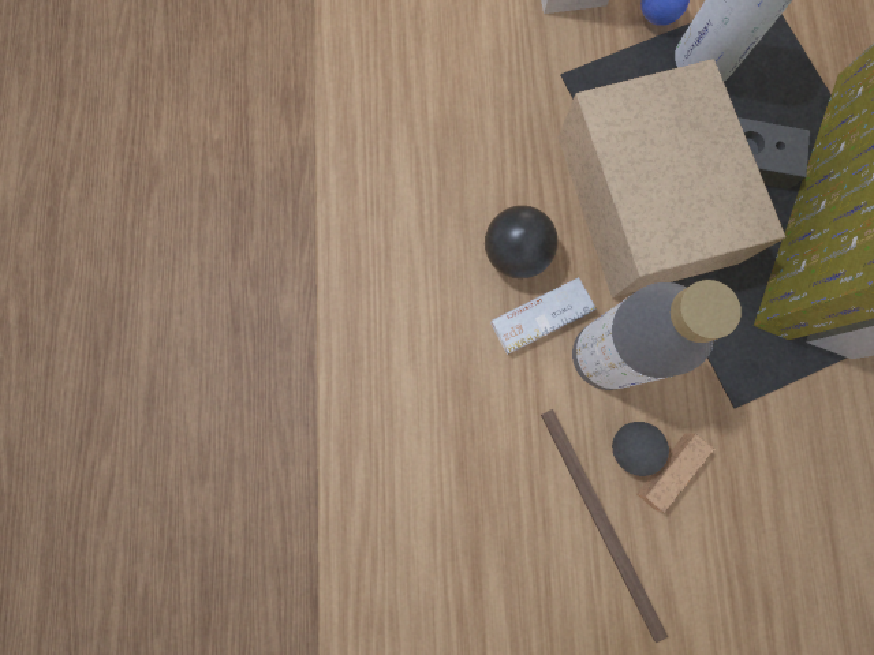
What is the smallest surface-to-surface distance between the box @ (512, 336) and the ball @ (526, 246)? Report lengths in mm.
17
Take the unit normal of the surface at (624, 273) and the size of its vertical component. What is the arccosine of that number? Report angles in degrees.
90
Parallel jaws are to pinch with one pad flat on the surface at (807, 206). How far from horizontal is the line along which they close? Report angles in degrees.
0
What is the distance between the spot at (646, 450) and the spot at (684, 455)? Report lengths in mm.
40
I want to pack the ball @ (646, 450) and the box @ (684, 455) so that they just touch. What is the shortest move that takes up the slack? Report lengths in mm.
5
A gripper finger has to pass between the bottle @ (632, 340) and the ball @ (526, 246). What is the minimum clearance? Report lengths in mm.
54
